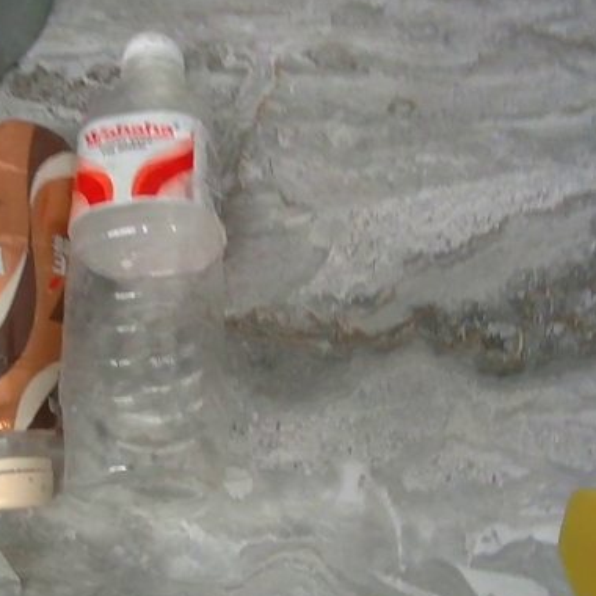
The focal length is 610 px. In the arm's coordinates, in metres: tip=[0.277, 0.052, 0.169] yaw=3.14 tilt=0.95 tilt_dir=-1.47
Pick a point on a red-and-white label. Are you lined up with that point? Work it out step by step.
Red-and-white label: at (146, 154)
Going straight down, the gripper lands at: (323, 584)
Offset right in the picture ≈ -0.057 m
Offset up in the picture ≈ 0.159 m
Picture right, in the arm's axes = (cos(yaw), sin(yaw)) = (cos(3.14), sin(3.14)) = (-1.000, 0.002)
Picture up, in the arm's axes = (-sin(yaw), cos(yaw)) = (-0.002, -1.000)
Move = offset right × picture right + offset up × picture up = -0.057 × (-1.000, 0.002) + 0.159 × (-0.002, -1.000) = (0.057, -0.159) m
Goal = tip + move = (0.277, 0.052) + (0.057, -0.159) = (0.334, -0.107) m
Distance to move = √(0.057² + (-0.159)²) = 0.169 m
Lined up (within 0.02 m)? 0.169 ≥ 0.02, so no
